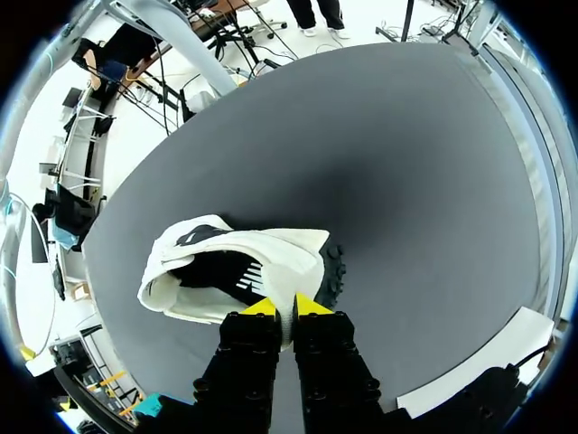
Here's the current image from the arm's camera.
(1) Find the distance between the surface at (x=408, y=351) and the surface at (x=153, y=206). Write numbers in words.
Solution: fifty-five centimetres
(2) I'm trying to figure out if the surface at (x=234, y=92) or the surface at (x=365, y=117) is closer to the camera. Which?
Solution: the surface at (x=365, y=117)
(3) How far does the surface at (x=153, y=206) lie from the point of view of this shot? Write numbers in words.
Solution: thirty-three centimetres
